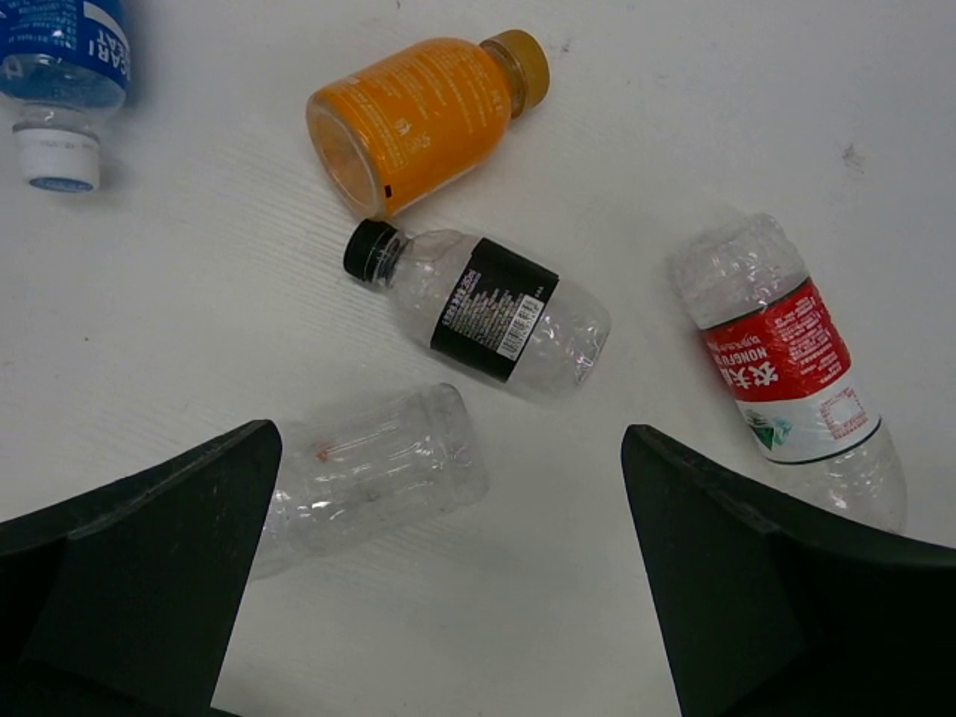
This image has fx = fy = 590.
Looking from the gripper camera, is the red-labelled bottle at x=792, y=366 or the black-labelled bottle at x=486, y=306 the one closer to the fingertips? The black-labelled bottle.
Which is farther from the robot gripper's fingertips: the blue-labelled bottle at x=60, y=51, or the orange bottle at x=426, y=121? The blue-labelled bottle.
